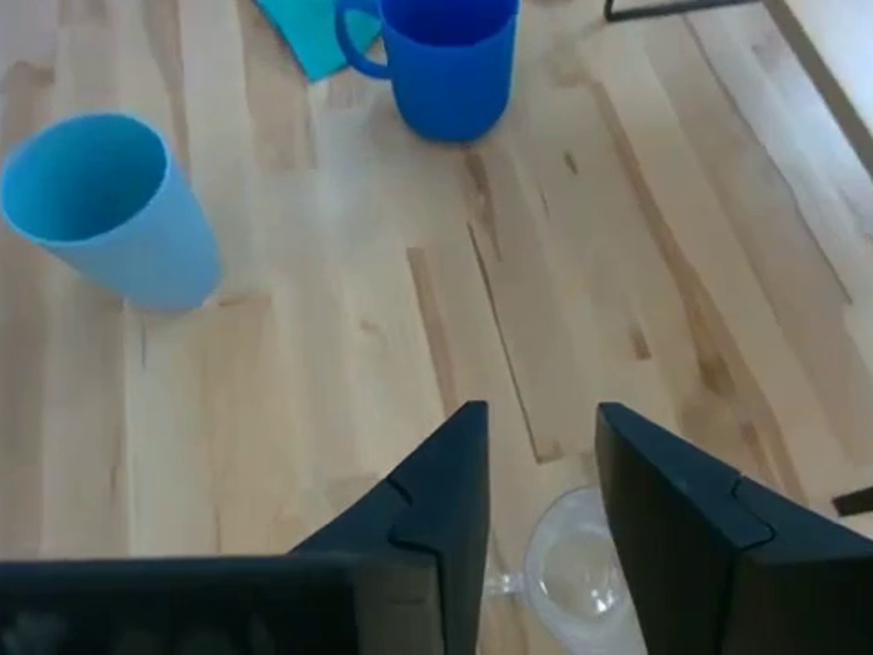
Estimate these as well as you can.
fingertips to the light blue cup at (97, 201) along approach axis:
9.1 inches
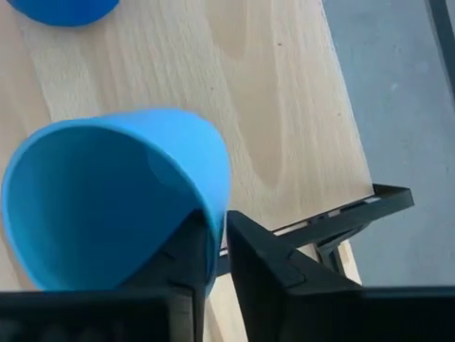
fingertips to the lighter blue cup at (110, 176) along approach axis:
1.4 inches
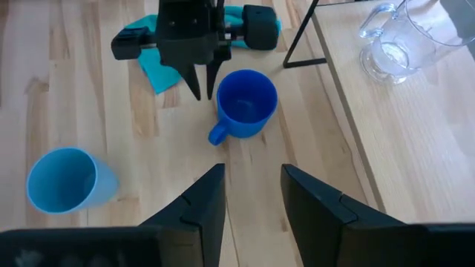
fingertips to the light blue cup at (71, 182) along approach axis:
7.8 inches
